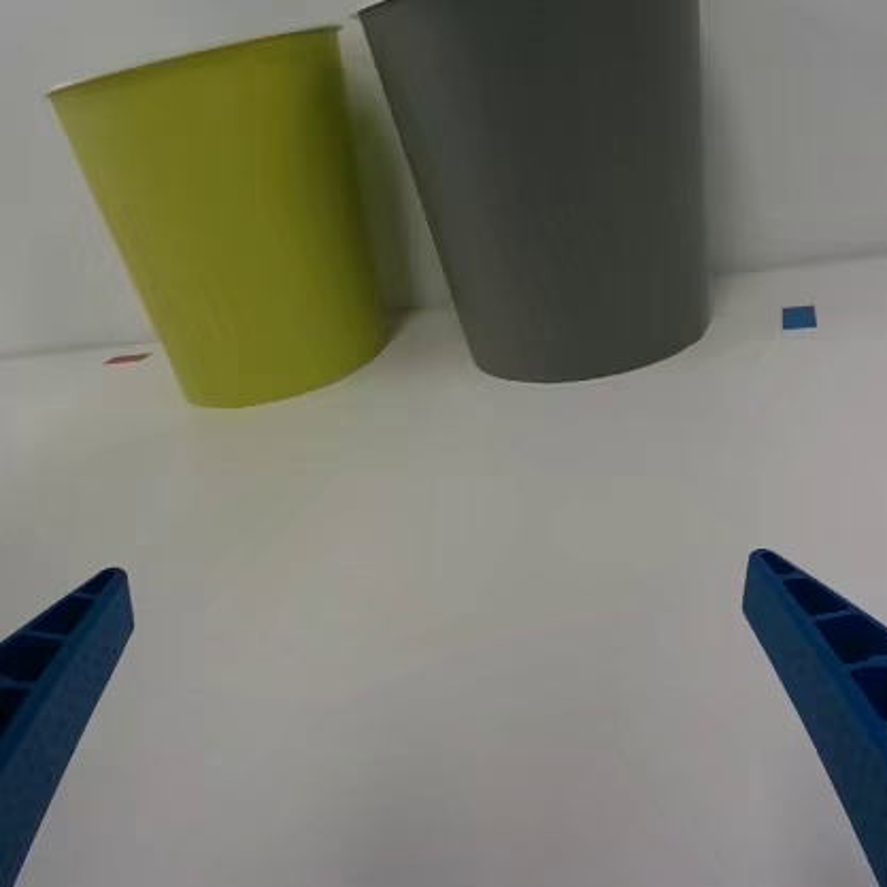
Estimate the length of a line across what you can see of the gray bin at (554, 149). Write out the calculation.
Real span ≈ 16.2 cm
Opposite edges: (424, 203), (700, 134)
Span in pixels = √((700 - 424)² + (203 - 134)²) = 284 px
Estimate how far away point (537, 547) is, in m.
0.342
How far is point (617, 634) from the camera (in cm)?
28.3
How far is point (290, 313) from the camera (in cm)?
55.5
